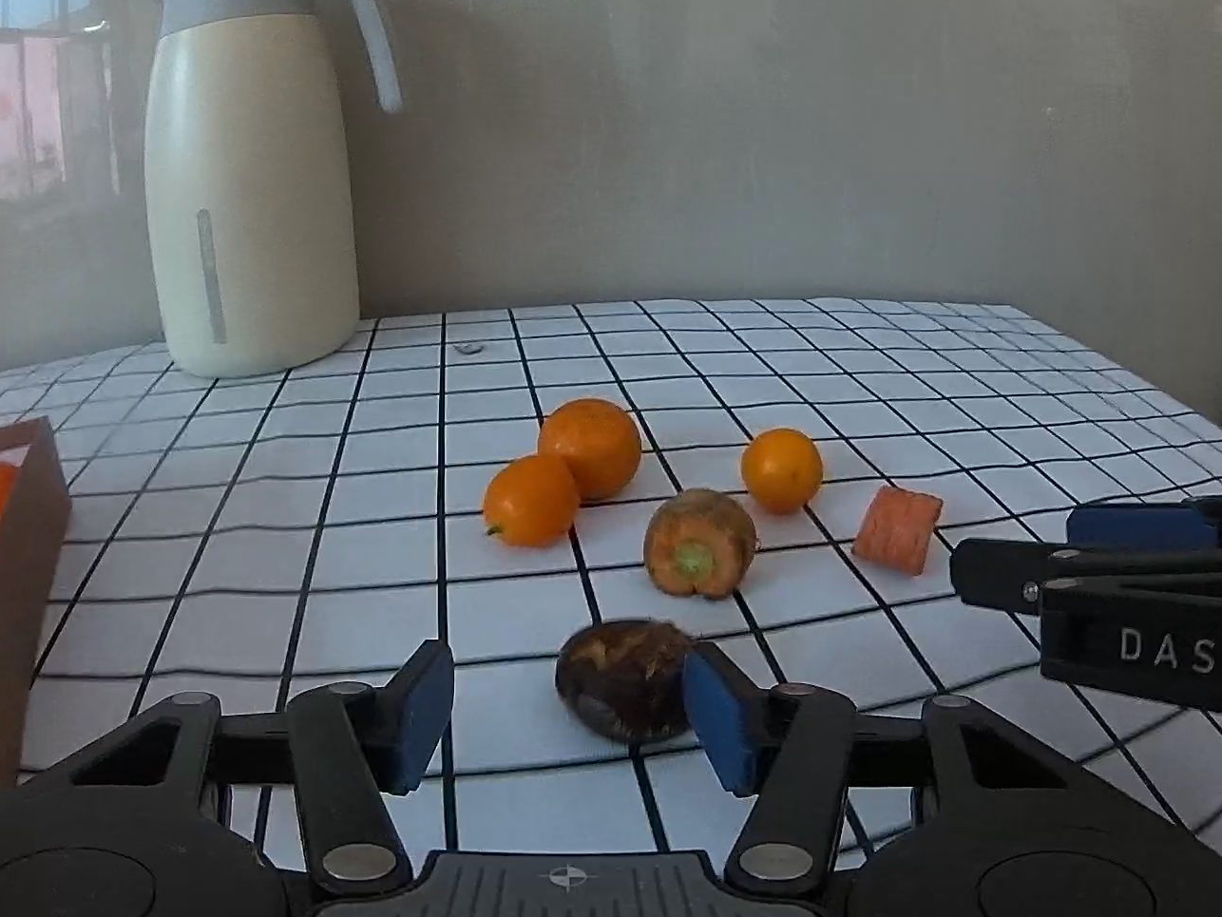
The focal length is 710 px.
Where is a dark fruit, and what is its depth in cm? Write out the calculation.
Pixel: (619, 672)
Endpoints: (619, 742), (625, 619)
Span in the image = √((625 - 619)² + (742 - 619)²) = 123 px
Actual span ≈ 3.2 cm
Distance from the camera = focal length × actual span / span in the image = 710 × 3.2 / 123 = 18.5 cm
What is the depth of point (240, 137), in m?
0.333
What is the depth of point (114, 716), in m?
0.173
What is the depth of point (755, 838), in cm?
6.5
